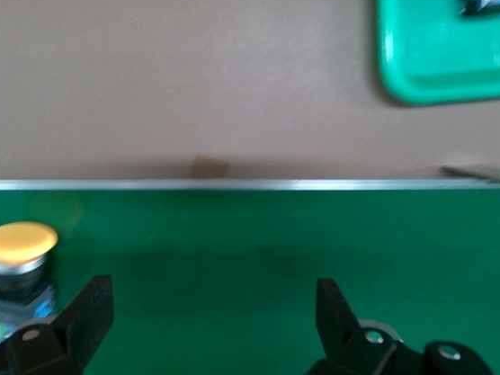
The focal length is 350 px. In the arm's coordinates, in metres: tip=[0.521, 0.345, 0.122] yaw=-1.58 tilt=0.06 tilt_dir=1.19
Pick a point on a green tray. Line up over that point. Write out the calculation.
Green tray: pixel (441, 56)
Where the gripper would land: (227, 246)
Gap right in the image ≈ 0.161 m
Gap up in the image ≈ 0.126 m
Image right, in the arm's axes = (cos(yaw), sin(yaw)) = (cos(-1.58), sin(-1.58)) = (-0.009, -1.000)
Image up, in the arm's axes = (-sin(yaw), cos(yaw)) = (1.000, -0.009)
Move = gap right × image right + gap up × image up = 0.161 × (-0.009, -1.000) + 0.126 × (1.000, -0.009) = (0.125, -0.162) m
Target = tip + move = (0.521, 0.345) + (0.125, -0.162) = (0.646, 0.183) m
Length of the move = √(0.125² + (-0.162)²) = 0.205 m
Lined up already (within 0.02 m)? 0.205 ≥ 0.02, so no
